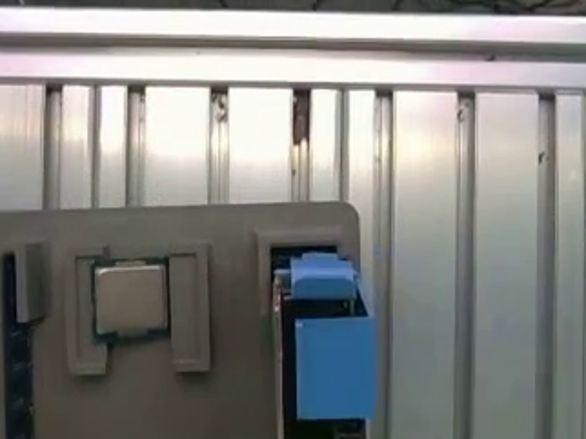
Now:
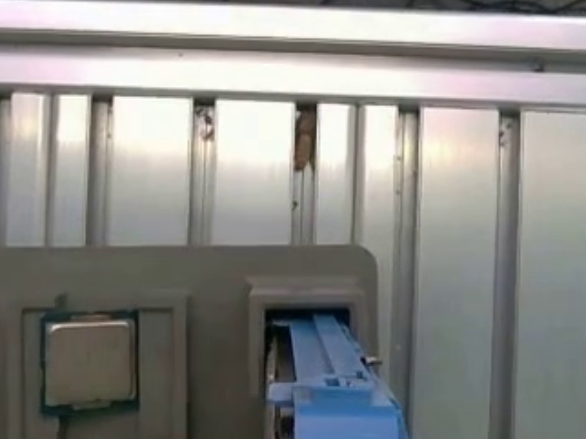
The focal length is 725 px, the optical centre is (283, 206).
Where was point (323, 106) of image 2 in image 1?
[315, 92]
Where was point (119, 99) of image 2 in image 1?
[150, 89]
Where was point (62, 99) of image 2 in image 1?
[104, 90]
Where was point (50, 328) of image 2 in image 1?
[98, 272]
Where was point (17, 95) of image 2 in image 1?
[67, 87]
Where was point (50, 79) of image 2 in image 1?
[93, 73]
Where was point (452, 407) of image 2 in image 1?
[423, 332]
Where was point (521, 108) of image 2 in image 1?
[475, 90]
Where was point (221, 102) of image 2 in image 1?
[232, 90]
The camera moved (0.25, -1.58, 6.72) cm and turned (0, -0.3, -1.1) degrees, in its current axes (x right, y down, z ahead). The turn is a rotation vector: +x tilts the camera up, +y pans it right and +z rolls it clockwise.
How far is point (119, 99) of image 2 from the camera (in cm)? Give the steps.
Same point in image 1: (150, 89)
Lens distortion: small
Corrected for the turn = (150, 89) rotated by (0, 0.3, 1.1) degrees = (156, 87)
Disparity in x = 156 - 119 = 37 px
Pixels from centre = 156 - 283 = -127 px
Depth = (focal length * move right - pixels from centre * move ahead) / disparity = (725 * 0.25 - (-127) * 6.72) / 37 = (181.25 - (-853.44)) / 37 = 1034.69 / 37 = 28.0 cm
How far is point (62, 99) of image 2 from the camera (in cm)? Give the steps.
Same point in image 1: (104, 90)
Lens distortion: small
Corrected for the turn = (104, 90) rotated by (0, 0.3, 1.1) degrees = (110, 87)
Disparity in x = 110 - 62 = 48 px
Pixels from centre = 110 - 283 = -173 px
Depth = (focal length * move right - pixels from centre * move ahead) / disparity = (725 * 0.25 - (-173) * 6.72) / 48 = (181.25 - (-1162.56)) / 48 = 1343.81 / 48 = 28.0 cm
